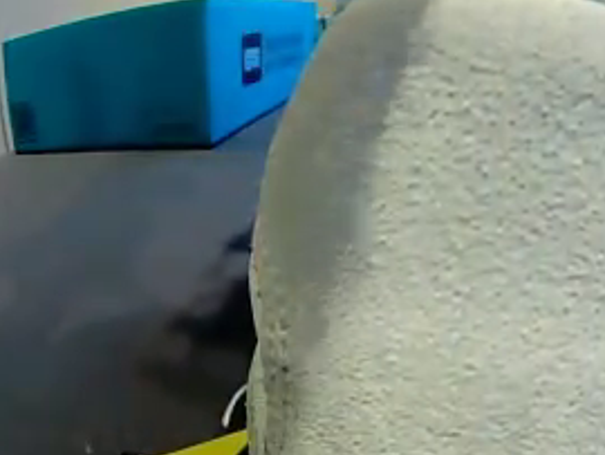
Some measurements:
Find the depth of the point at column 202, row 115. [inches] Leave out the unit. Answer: 16.9
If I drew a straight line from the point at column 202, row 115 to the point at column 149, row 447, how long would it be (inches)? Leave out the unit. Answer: 13.4
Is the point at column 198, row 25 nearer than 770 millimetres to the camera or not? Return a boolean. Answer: true
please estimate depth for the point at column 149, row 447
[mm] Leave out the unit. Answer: 138
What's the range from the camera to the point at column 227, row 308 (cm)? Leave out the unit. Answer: 20.7
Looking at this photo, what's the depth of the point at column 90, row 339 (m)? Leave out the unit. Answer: 0.192
